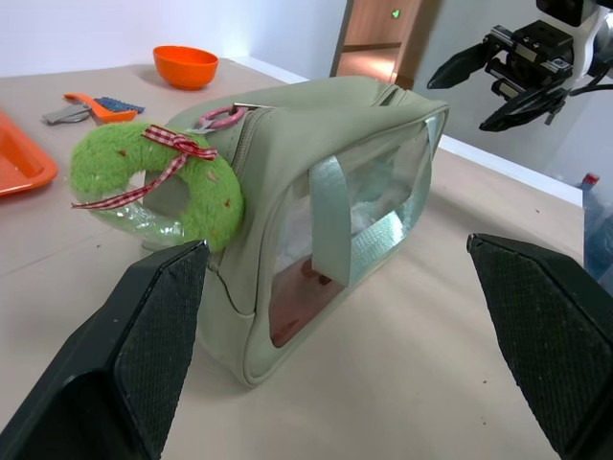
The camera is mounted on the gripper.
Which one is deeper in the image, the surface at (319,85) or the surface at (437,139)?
surface at (437,139)
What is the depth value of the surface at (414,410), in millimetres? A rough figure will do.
244
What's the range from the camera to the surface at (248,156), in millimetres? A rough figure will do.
184
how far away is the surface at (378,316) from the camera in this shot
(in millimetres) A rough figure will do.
308
